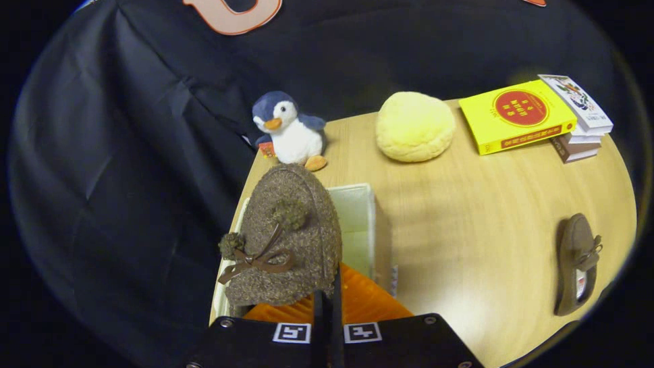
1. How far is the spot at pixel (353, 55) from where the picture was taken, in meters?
approximately 0.495 m
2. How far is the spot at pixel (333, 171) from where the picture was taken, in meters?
approximately 0.529 m
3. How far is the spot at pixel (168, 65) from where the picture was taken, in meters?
approximately 0.558 m
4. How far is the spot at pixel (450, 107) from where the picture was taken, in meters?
approximately 0.496 m
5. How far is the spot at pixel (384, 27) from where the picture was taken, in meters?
approximately 0.397 m
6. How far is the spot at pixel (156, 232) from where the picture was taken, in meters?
approximately 0.613 m
